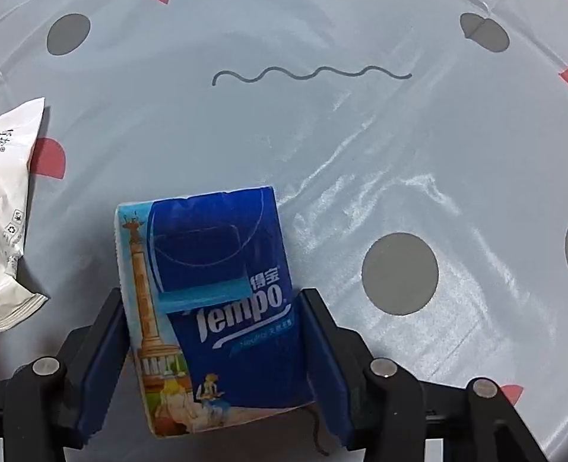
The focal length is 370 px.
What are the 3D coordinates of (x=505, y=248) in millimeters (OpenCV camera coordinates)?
(98, 10, 138)

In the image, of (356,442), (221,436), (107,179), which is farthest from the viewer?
(107,179)

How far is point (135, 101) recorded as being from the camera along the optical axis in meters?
0.155

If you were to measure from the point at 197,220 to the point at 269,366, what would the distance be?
0.050 metres

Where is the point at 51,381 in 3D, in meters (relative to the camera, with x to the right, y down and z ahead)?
(-0.051, 0.036, 0.066)

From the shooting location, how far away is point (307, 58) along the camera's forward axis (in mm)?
156

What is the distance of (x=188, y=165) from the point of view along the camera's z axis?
0.148 m

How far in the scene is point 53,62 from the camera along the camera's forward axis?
0.163 m

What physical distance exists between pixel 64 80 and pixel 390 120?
16.9 centimetres

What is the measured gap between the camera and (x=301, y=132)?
0.149 m

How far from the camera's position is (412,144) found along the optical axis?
0.147 metres

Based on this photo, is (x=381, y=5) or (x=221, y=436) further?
(x=381, y=5)

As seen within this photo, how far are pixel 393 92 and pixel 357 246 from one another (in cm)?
7.1

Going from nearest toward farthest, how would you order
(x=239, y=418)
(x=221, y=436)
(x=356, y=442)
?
(x=356, y=442), (x=239, y=418), (x=221, y=436)

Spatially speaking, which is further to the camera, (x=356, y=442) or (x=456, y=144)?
(x=456, y=144)

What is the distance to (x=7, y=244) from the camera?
130 millimetres

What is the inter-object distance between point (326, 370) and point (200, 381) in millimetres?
37

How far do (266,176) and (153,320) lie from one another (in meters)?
0.074

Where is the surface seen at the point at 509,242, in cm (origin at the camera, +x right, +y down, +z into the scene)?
(10.0, 0.7, 13.9)

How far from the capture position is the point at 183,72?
15.7 cm

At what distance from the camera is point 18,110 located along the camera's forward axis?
0.145 metres

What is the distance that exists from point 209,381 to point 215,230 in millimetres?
46
